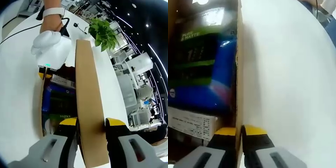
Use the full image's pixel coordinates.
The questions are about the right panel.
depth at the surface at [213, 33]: 112 mm.
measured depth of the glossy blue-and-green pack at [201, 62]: 100 mm.
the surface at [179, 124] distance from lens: 79 mm.
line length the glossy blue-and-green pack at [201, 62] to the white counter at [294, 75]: 160 mm.
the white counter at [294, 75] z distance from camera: 164 mm.
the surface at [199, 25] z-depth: 115 mm.
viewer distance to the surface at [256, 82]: 159 mm.
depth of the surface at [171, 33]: 110 mm.
